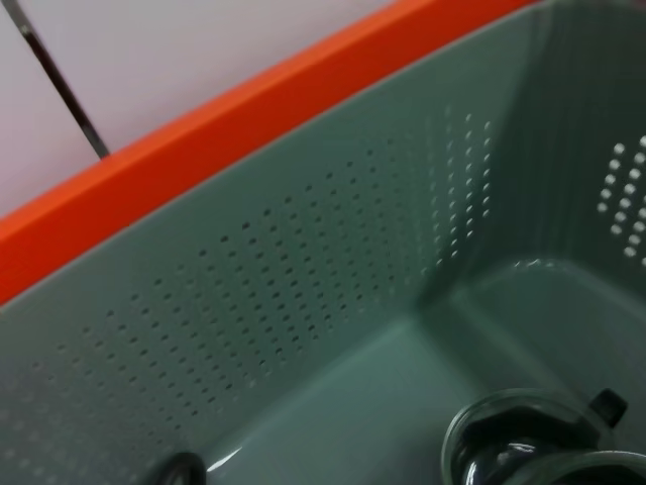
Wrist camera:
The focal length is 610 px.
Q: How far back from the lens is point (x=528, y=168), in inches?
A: 12.3 in.
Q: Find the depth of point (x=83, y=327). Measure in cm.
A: I'd estimate 22.4 cm.
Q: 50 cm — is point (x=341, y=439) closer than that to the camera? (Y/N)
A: Y
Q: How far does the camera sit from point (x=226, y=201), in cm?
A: It's 22.6 cm away.
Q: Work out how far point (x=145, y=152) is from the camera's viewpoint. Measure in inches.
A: The depth is 7.8 in.
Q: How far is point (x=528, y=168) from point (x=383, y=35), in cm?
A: Roughly 12.8 cm.
